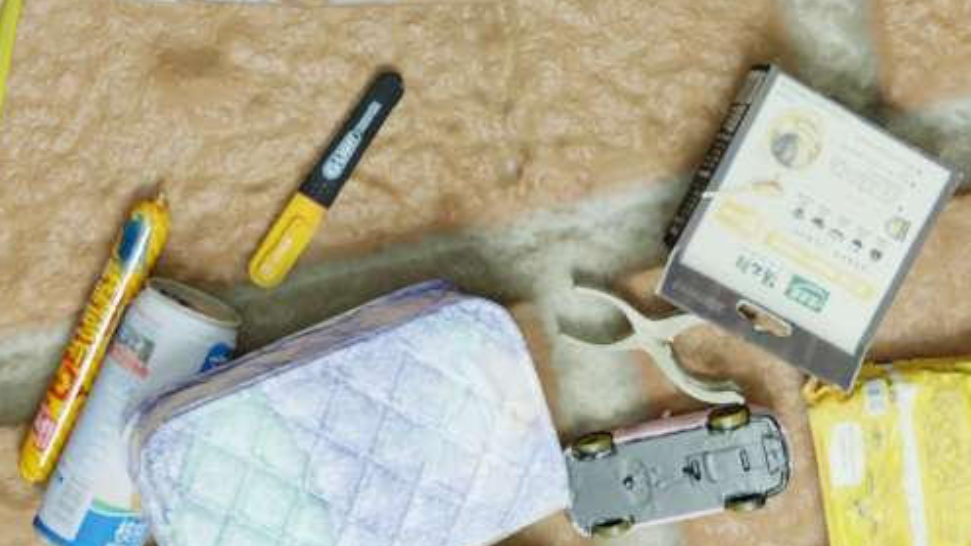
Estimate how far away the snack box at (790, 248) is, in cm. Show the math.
Edges: (864, 117), (746, 343)
Physical size across the line of sight ≈ 12.7 cm
Size in pixels = √((864 − 746)² + (343 − 117)²) = 255 px
Focal length ≈ 1800 px
Depth = focal length × physical size / size in pixels = 1800 × 12.7 / 255 = 89.6 cm
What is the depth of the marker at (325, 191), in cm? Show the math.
Edges: (394, 70), (256, 285)
Physical size across the line of sight ≈ 12.5 cm
Size in pixels = √((394 − 256)² + (285 − 70)²) = 255 px
Depth = focal length × physical size / size in pixels = 1800 × 12.5 / 255 = 88.2 cm
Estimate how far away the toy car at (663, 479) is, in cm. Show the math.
Edges: (570, 489), (789, 449)
Physical size across the line of sight ≈ 11.4 cm
Size in pixels = √((789 − 570)² + (489 − 449)²) = 223 px
Depth = focal length × physical size / size in pixels = 1800 × 11.4 / 223 = 92.0 cm
